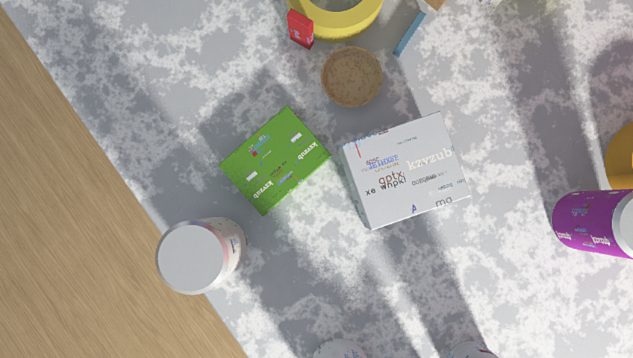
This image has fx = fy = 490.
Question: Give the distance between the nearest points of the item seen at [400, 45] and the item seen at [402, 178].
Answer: about 80 mm

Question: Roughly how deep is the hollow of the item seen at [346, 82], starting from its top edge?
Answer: about 8 mm

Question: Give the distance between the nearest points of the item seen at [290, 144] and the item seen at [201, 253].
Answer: about 28 mm

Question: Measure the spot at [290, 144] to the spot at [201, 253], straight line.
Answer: about 162 mm

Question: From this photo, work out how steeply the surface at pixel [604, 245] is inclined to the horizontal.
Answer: about 90 degrees

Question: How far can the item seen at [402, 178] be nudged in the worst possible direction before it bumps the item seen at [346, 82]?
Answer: about 40 mm

